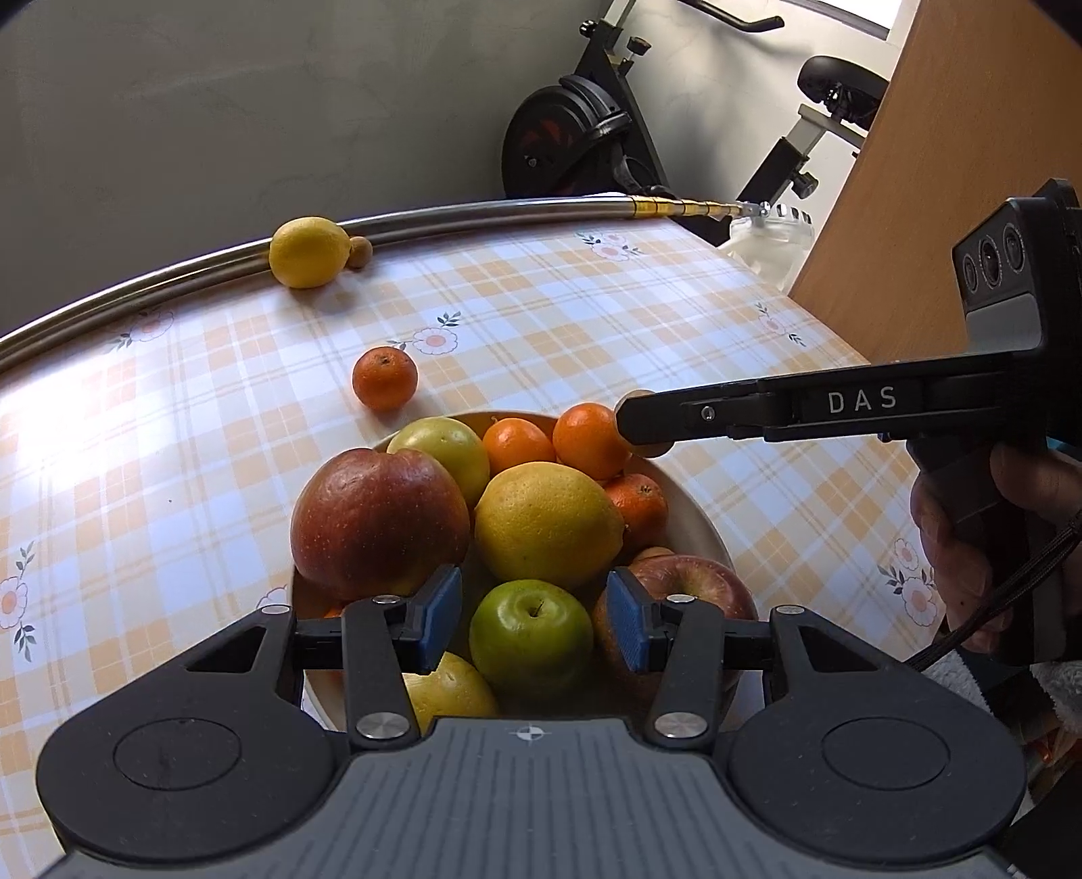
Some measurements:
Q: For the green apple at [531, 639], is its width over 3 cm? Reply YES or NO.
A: YES.
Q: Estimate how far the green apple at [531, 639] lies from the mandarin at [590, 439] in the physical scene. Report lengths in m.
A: About 0.110 m.
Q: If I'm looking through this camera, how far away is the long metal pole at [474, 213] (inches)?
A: About 17.6 in.
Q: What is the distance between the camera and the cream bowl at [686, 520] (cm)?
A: About 24.6 cm.
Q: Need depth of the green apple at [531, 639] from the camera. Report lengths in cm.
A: About 15.1 cm.
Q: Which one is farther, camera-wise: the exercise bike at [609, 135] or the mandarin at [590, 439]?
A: The exercise bike.
